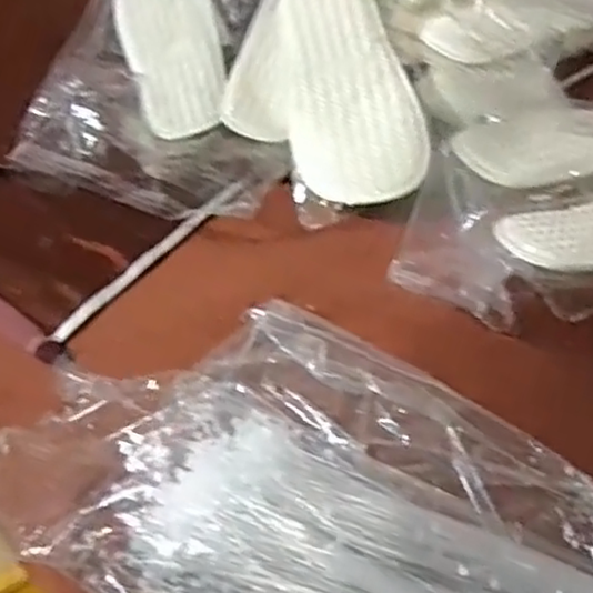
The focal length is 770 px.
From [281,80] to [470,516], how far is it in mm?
428

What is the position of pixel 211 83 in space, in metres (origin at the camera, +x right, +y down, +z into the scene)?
(-0.079, -0.200, 0.732)

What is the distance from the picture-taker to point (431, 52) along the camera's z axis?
696mm

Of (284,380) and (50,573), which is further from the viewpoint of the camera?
(284,380)

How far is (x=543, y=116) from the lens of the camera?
0.598 meters

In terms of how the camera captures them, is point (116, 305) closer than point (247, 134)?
Yes

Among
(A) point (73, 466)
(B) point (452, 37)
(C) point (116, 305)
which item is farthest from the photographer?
(B) point (452, 37)

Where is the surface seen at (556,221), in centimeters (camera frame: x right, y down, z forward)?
(16.5, -4.8, 47.7)

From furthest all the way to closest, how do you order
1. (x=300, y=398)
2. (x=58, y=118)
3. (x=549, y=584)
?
(x=58, y=118)
(x=300, y=398)
(x=549, y=584)

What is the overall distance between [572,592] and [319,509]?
0.443 feet

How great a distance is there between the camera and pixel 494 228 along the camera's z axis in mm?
477

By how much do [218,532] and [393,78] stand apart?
0.420 meters

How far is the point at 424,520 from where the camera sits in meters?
0.406

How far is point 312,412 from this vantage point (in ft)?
1.564

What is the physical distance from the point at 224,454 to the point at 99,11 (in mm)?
561

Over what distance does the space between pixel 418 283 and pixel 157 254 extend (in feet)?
0.690

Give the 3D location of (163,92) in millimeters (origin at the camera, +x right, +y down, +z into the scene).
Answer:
(-120, -186, 716)

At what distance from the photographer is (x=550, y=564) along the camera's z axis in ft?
1.283

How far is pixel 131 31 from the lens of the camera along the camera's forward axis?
0.786 meters

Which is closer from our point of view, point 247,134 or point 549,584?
point 549,584

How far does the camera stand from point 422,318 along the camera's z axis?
53.8cm

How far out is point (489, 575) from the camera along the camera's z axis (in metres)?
0.382

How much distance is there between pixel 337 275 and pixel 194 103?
248 millimetres
